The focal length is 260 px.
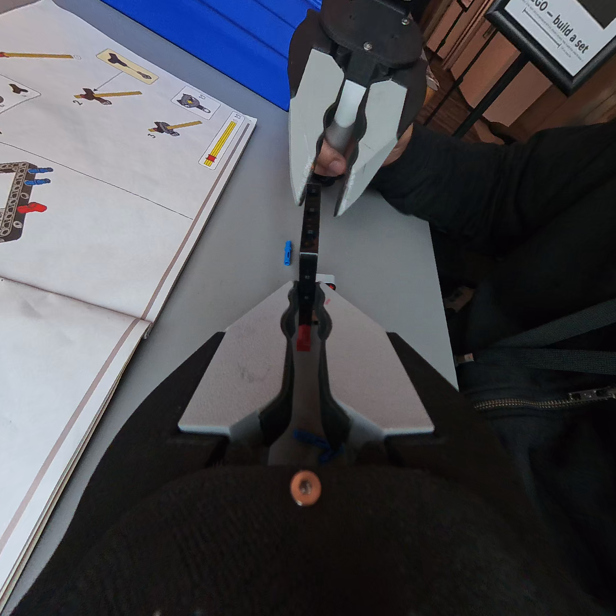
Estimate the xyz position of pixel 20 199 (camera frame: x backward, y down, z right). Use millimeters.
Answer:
(-144, -61, -161)

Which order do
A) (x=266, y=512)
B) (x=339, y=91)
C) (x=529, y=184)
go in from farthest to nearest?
(x=529, y=184) → (x=339, y=91) → (x=266, y=512)

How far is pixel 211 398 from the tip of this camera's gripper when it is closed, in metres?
0.09

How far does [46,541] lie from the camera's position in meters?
0.10

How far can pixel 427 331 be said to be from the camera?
0.819ft

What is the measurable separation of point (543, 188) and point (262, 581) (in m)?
0.41

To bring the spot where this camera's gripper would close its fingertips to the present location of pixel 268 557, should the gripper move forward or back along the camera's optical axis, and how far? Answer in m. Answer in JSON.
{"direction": "back", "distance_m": 0.111}

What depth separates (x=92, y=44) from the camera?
232mm

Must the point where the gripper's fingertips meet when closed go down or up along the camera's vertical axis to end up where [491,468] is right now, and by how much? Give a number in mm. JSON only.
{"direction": "down", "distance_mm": 50}

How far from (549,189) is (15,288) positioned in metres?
0.46

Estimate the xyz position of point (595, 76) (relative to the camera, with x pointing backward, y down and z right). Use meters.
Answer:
(-3.328, -2.984, 3.707)

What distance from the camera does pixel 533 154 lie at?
300 mm

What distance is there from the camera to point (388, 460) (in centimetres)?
6.0

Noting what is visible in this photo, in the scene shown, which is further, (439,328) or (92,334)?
(439,328)

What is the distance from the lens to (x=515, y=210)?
12.72 inches

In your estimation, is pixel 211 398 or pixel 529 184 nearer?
pixel 211 398

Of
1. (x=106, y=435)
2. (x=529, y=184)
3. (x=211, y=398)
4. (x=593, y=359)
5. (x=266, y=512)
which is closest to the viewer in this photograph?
(x=266, y=512)

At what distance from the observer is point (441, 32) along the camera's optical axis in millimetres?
4097

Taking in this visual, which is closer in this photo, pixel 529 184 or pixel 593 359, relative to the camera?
pixel 593 359

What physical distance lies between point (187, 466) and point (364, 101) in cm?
20.7

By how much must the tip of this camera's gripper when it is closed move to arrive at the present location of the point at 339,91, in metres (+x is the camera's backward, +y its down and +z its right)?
(-0.009, -0.120, 0.020)

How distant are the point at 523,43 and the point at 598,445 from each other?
75.6 centimetres

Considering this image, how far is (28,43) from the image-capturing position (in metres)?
0.20

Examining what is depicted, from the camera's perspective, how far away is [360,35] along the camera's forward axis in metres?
0.17

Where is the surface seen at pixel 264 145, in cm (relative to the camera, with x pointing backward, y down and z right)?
(-28.1, -17.7, -4.8)

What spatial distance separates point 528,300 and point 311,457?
26.0cm

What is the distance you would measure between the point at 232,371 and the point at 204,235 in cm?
14.5
